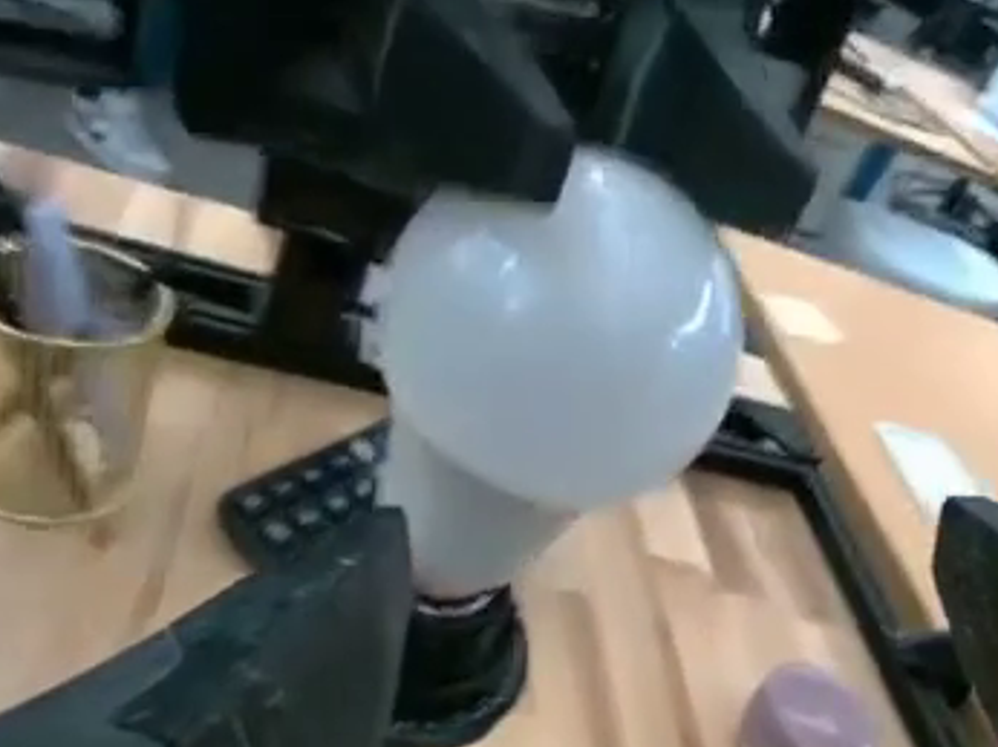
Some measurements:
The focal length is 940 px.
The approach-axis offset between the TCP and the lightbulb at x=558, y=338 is 2.7 centimetres.
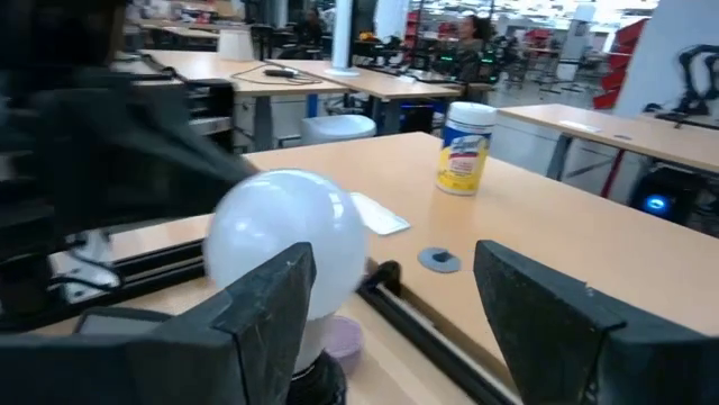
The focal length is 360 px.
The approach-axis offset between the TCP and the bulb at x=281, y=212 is 2.0 centimetres.
